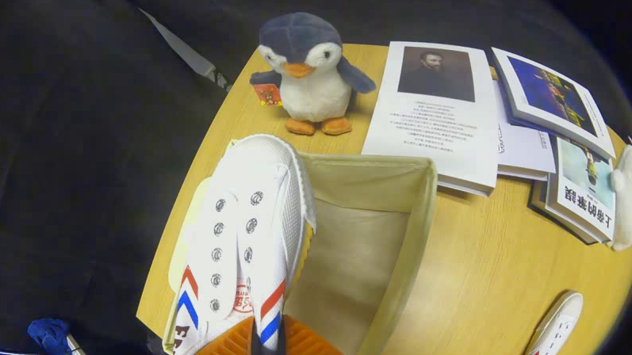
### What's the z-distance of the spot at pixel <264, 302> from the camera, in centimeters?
That's 10.9 centimeters.

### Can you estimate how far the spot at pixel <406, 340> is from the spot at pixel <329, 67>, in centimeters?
I get 42.0 centimeters.

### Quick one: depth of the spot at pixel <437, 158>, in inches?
11.3 inches.

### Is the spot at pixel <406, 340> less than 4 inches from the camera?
No

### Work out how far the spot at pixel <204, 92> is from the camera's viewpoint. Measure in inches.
The spot at pixel <204, 92> sits about 35.2 inches away.

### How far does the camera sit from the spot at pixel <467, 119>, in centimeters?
Around 29.0 centimeters.

